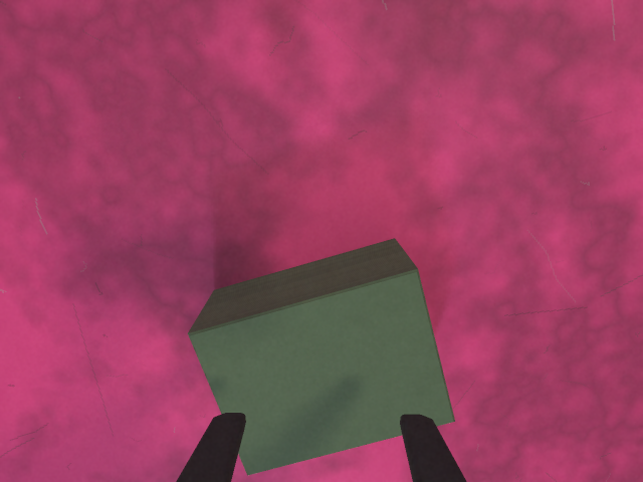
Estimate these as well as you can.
Check whether the spot at pixel column 175, row 389 lies right of the TCP. Answer yes or no. Answer: No
How far is the spot at pixel column 182, row 460 from the tool's pointing line, up or down, in the wrist camera image in cm? No need to be exact. Answer: Down 7 cm
What's the z-distance of the spot at pixel column 613, row 341 from the camera in cm? No need to be exact. Answer: 17 cm
